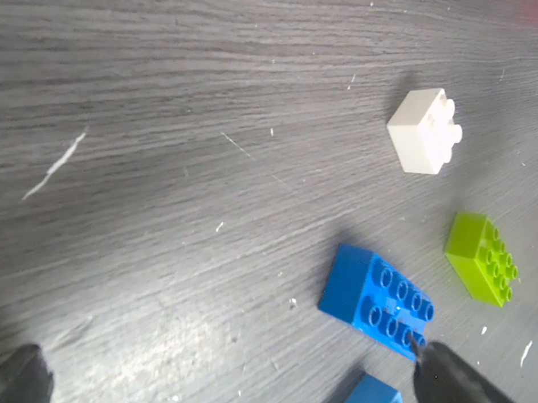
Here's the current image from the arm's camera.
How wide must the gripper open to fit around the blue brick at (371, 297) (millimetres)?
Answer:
29 millimetres
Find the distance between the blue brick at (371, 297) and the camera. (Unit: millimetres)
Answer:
164 millimetres
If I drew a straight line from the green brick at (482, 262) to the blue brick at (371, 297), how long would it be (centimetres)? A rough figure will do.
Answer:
12 centimetres
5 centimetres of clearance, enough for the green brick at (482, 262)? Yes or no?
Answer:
yes
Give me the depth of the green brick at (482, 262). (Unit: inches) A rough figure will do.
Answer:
9 inches
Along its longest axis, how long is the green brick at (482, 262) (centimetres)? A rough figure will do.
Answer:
7 centimetres
